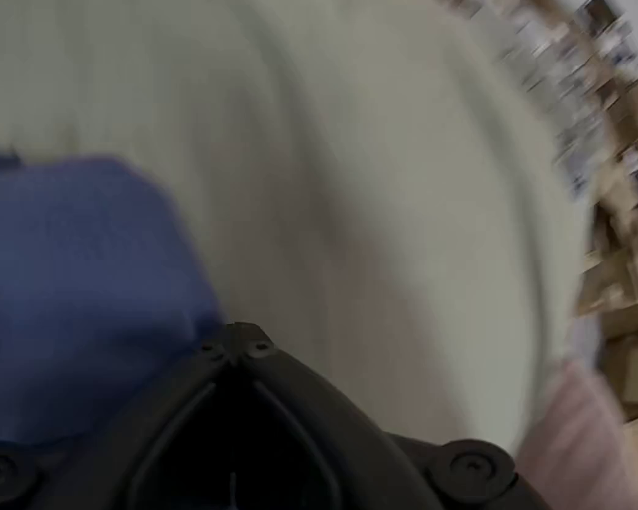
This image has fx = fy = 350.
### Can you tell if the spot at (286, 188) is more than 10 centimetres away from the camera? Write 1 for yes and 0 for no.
1

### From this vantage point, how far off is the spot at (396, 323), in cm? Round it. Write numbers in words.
Sixteen centimetres.

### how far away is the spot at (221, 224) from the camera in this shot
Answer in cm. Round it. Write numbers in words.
Thirteen centimetres.

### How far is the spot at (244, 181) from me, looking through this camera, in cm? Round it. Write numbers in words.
Fourteen centimetres.

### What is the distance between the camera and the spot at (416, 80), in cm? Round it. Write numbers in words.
Twenty-six centimetres.

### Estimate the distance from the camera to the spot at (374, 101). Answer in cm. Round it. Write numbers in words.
Twenty-one centimetres.

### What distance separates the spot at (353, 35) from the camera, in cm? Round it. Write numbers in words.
Twenty-three centimetres.

